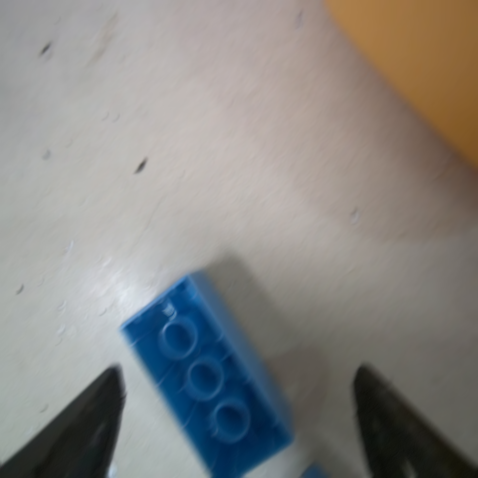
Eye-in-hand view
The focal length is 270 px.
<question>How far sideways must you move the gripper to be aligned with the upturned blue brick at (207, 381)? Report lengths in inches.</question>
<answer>left: 0.4 in</answer>
